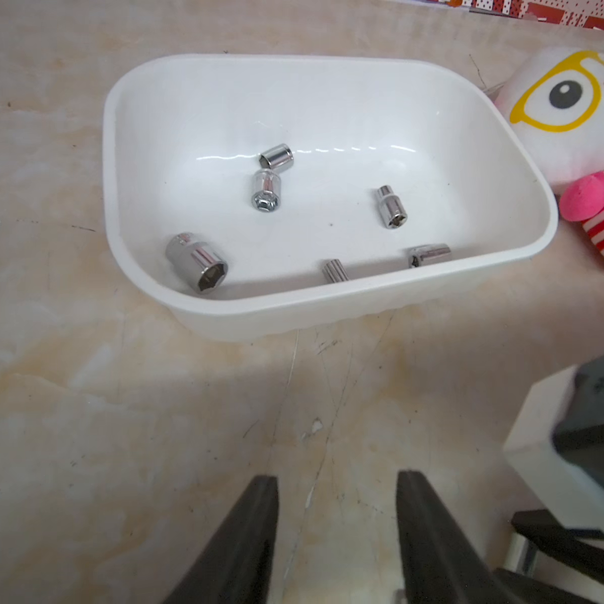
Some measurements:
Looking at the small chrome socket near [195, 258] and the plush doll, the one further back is the plush doll.
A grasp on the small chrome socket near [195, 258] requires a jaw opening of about 2.3 cm.
